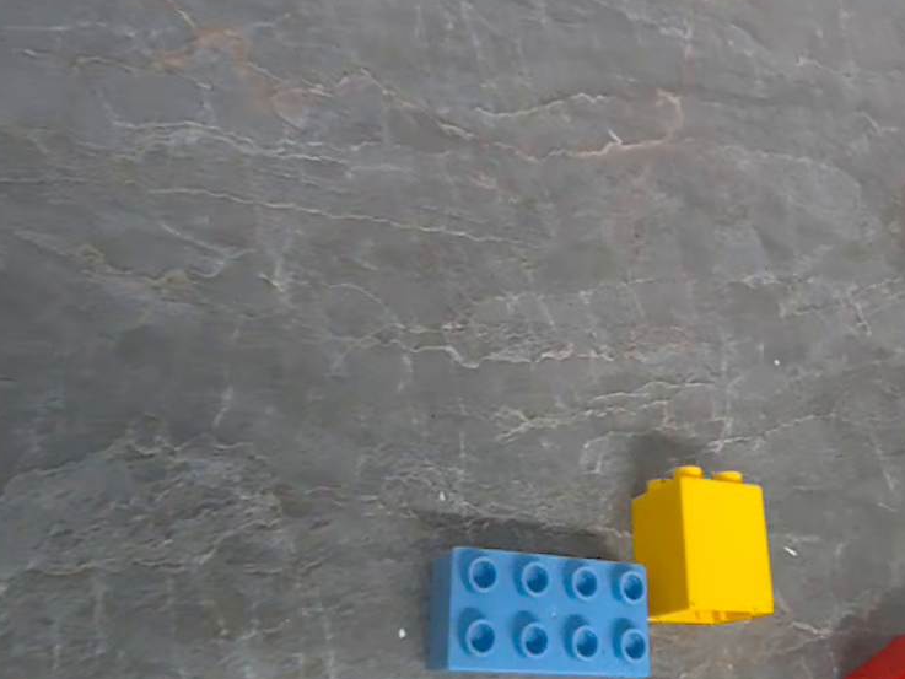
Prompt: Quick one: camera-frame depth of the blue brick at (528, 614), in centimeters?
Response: 23.5cm

